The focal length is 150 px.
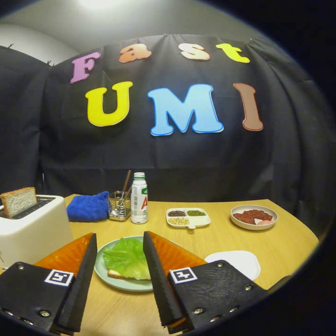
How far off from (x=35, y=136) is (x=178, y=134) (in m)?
0.991

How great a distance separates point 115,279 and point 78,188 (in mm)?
770

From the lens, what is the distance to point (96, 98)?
30.26 inches

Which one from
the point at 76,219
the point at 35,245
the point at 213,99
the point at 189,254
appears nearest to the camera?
the point at 189,254

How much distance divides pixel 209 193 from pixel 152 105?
579 mm

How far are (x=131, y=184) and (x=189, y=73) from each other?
776mm

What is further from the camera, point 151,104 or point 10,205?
point 151,104

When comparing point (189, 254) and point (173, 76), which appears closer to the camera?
point (189, 254)

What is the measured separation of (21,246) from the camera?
11.5 cm

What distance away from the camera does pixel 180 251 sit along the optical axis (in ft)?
0.342

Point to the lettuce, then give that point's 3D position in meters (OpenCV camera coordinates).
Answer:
(127, 257), at (-0.069, 0.211, 0.255)

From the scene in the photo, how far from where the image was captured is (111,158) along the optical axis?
773mm

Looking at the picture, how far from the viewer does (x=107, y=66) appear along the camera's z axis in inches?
29.77

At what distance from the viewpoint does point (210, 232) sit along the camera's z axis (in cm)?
45.2

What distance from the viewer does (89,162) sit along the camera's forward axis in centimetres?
79.0

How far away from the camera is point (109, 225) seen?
1.526 ft

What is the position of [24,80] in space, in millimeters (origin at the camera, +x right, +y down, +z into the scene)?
(-947, -795, 545)

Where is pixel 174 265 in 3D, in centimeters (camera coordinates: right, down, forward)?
(1.0, 7.3, 8.2)
